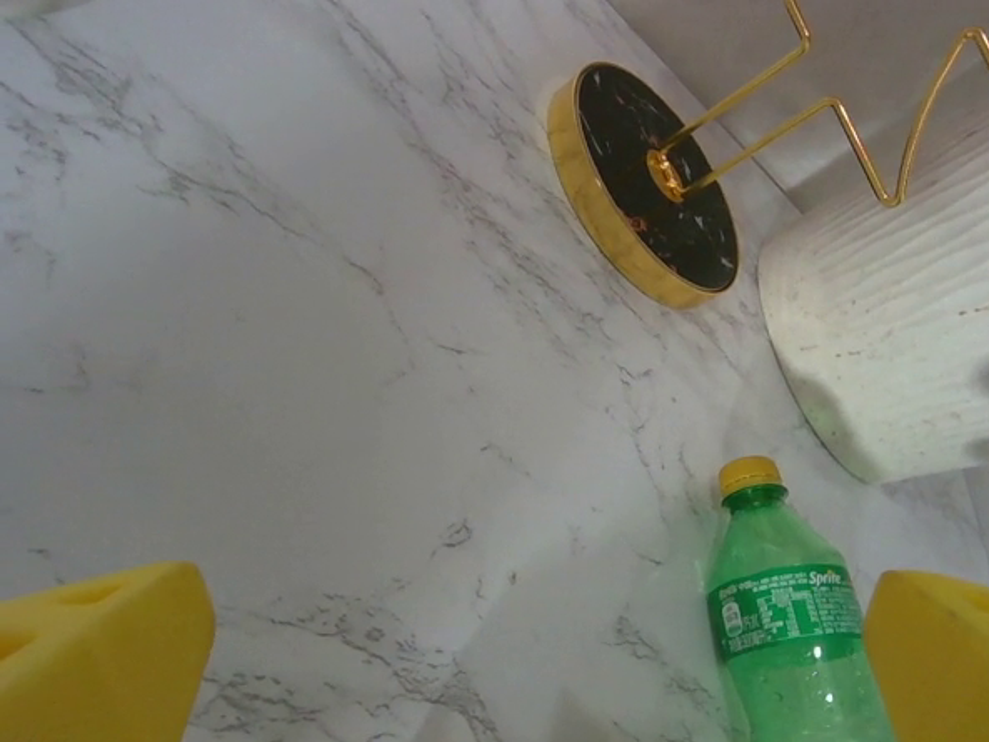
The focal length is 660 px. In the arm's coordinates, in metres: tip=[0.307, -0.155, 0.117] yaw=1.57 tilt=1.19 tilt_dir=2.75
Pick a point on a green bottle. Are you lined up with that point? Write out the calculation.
Green bottle: at (818, 741)
Where the gripper would land if lowered vertically: (246, 662)
Error right in the picture ≈ 0.207 m
Error up in the picture ≈ -0.012 m
Picture right, in the arm's axes = (cos(yaw), sin(yaw)) = (cos(1.57), sin(1.57)) = (0.001, 1.000)
Picture up, in the arm's axes = (-sin(yaw), cos(yaw)) = (-1.000, 0.001)
Move = error right * picture right + error up * picture up = 0.207 * (0.001, 1.000) + (-0.012) * (-1.000, 0.001) = (0.012, 0.207) m
Goal = tip + move = (0.307, -0.155) + (0.012, 0.207) = (0.319, 0.052) m
Distance to move = sqrt(0.012^2 + 0.207^2) = 0.207 m
Lined up (within 0.02 m)? 0.207 >= 0.02, so no
